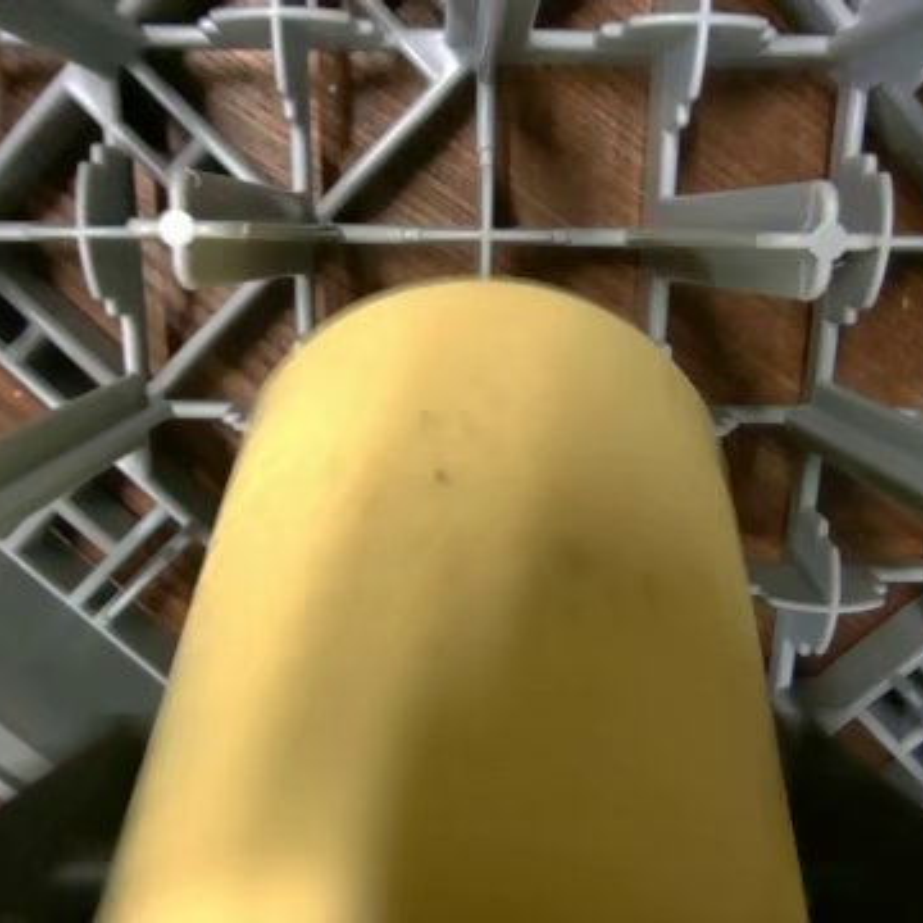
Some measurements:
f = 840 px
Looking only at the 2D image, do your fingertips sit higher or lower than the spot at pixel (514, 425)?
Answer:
lower
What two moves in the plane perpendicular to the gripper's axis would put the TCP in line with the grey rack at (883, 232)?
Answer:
76 millimeters right / 44 millimeters up
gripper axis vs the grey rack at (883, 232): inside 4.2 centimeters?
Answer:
no
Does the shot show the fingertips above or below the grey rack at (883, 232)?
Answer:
below
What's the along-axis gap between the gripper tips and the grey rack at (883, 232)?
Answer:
about 84 millimeters
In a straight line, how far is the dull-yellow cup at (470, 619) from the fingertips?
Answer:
about 29 millimeters
